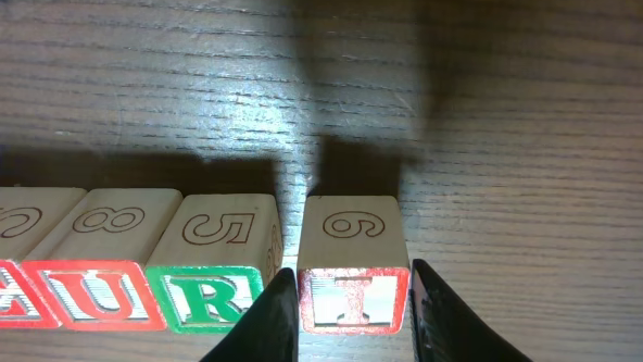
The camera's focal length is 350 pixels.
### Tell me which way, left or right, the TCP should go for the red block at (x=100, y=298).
left

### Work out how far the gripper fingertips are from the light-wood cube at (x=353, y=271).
~0.009 m

